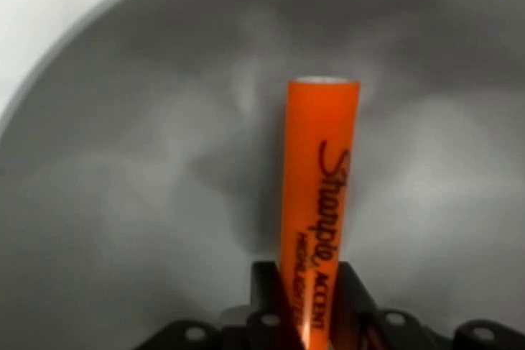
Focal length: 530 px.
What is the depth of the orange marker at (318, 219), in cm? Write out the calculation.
True span ≈ 1.6 cm
Endpoints: (282, 217), (343, 222)
Span in the image = √((343 - 282)² + (222 - 217)²) = 61 px
Depth = focal length · true span / span in the image = 530 · 1.6 / 61 = 13.9 cm
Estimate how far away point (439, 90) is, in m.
0.16
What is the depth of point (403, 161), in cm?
17.5
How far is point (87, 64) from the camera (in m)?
0.11
